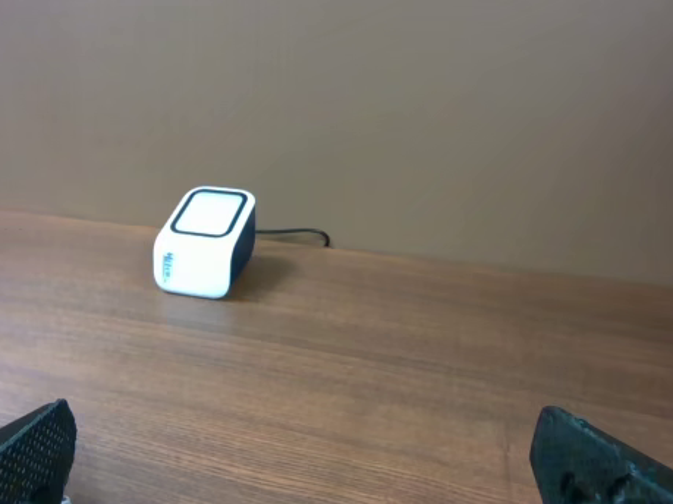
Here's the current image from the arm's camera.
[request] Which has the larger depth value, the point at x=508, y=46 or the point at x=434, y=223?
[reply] the point at x=434, y=223
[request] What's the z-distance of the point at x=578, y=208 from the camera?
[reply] 0.574 meters
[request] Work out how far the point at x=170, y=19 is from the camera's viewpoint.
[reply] 0.559 meters
